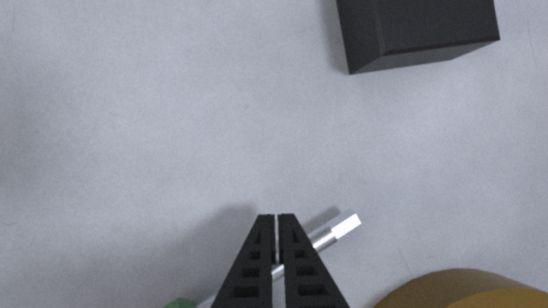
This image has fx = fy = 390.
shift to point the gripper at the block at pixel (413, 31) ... right: 0.041 m, up: 0.047 m
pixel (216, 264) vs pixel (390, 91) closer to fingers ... pixel (216, 264)
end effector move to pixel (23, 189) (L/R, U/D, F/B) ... left: 0.077 m, up: 0.003 m, forward: 0.013 m
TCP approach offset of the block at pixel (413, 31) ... 0.030 m
